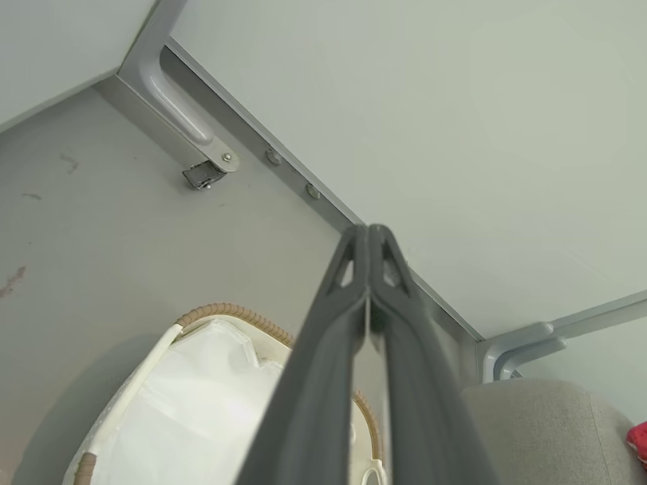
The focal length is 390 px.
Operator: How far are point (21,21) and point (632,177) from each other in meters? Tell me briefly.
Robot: Around 0.792 m, point to point.
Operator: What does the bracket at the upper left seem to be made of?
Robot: Grey metal
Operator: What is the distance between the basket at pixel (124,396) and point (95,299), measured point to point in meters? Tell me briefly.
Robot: It's about 0.217 m.
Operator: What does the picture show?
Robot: A dark gripper points down over a grey floor, with a white-lined basket below it, pale panels with grey metal frames around it, and a grey fabric object at the lower right.
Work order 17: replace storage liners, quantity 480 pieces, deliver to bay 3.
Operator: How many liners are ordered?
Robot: 480 pieces
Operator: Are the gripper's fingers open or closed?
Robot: Closed
